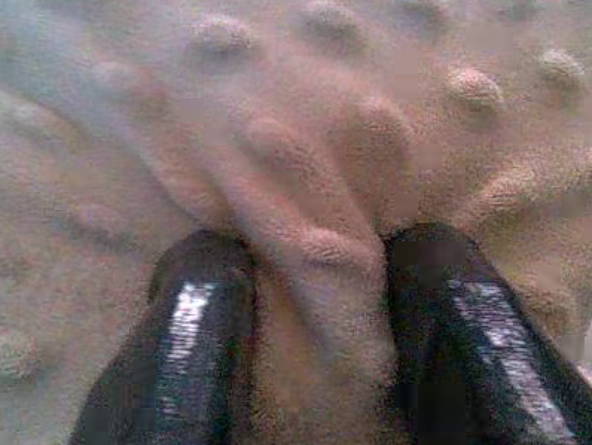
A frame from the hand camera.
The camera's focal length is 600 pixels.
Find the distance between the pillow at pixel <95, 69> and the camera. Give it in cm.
roughly 9.7 centimeters
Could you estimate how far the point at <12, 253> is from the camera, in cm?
roughly 9.2 centimeters
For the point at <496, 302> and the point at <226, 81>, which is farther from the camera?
the point at <226, 81>
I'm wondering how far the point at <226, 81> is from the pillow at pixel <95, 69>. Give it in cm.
roughly 2.2 centimeters
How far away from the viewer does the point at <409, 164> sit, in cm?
roughly 9.9 centimeters
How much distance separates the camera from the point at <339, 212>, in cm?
roughly 9.0 centimeters
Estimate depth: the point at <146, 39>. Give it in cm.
roughly 9.8 centimeters
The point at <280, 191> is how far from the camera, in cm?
roughly 9.0 centimeters
